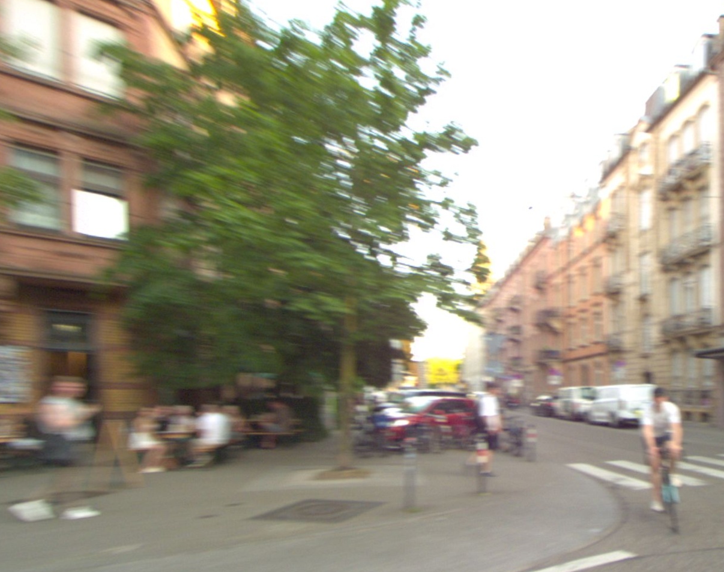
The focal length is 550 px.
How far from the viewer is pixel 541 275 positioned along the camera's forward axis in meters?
58.9

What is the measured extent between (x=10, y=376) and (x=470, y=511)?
12.8 m

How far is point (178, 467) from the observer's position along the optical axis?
40.7ft

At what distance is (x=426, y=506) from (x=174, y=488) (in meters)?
4.94

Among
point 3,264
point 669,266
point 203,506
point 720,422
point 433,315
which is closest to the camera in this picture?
point 203,506

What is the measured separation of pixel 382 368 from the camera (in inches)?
738

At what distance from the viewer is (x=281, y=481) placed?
10.7 meters

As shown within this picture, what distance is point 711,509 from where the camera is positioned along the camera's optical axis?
6465 mm

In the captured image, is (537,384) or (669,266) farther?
(537,384)

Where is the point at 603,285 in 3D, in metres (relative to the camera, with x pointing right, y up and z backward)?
(16.02, 0.40, -34.32)

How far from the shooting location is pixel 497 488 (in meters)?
8.91

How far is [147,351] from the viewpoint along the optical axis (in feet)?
56.5

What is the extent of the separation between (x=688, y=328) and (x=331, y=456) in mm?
18023

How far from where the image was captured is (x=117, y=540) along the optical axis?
7015 millimetres

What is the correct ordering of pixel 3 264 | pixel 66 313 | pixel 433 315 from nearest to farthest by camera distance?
pixel 433 315 → pixel 3 264 → pixel 66 313

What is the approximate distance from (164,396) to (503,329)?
56233mm

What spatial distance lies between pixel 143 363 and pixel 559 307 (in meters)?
35.2

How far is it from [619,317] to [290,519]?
2911cm

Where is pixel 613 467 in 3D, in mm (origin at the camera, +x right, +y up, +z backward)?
(5739, -4037, -11106)

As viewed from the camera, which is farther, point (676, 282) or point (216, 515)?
point (676, 282)

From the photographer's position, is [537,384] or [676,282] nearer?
[676,282]

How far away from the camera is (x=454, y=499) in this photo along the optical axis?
8131mm

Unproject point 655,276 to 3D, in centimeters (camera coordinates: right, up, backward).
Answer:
(1522, 87, -2629)
